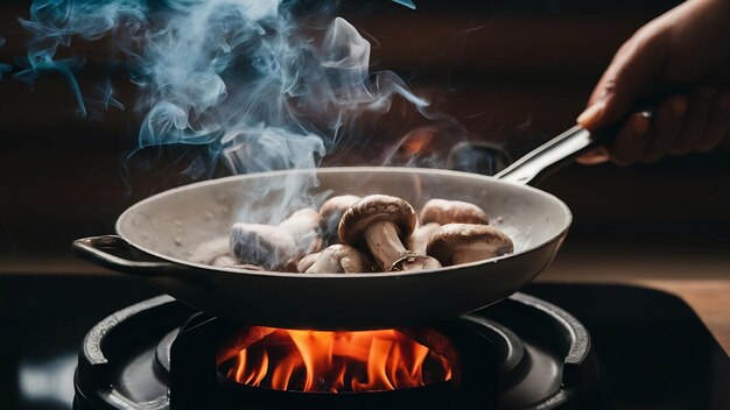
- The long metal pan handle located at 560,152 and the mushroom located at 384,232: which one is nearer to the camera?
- the mushroom
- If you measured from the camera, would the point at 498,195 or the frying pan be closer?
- the frying pan
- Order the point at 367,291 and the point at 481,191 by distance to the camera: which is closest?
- the point at 367,291
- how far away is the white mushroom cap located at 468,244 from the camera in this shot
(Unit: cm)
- about 74.9 cm
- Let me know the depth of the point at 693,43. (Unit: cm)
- about 96.1 cm
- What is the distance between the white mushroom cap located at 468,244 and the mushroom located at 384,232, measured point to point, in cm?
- about 5.5 cm
